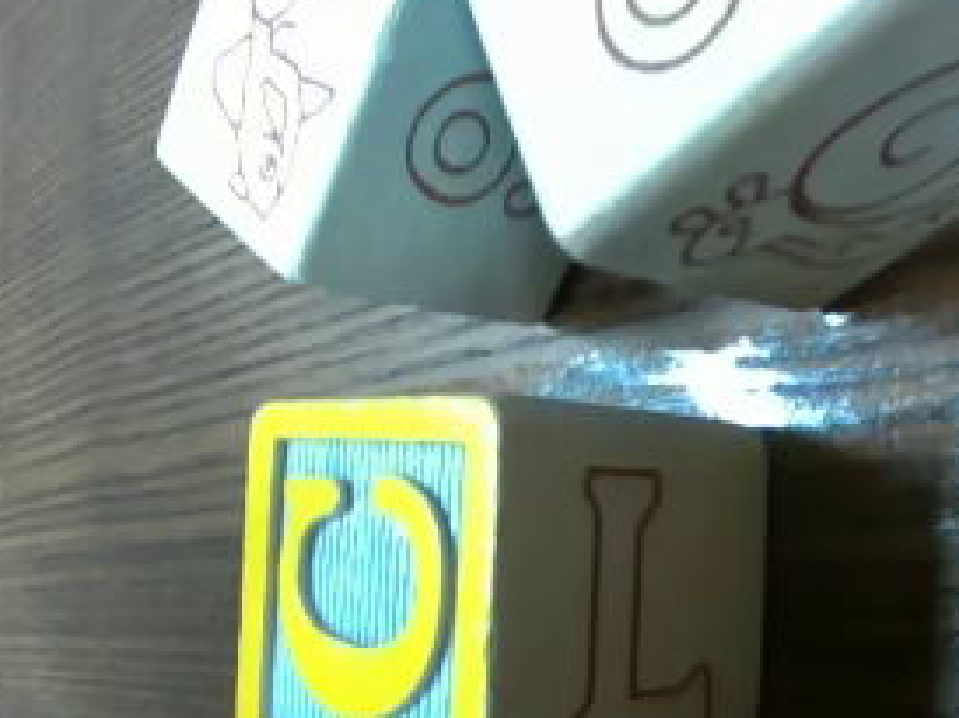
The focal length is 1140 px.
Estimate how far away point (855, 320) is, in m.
0.086
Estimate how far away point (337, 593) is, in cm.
8.0
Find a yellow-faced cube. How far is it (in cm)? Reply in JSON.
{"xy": [502, 544], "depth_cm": 7.0}
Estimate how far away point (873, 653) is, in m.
0.083
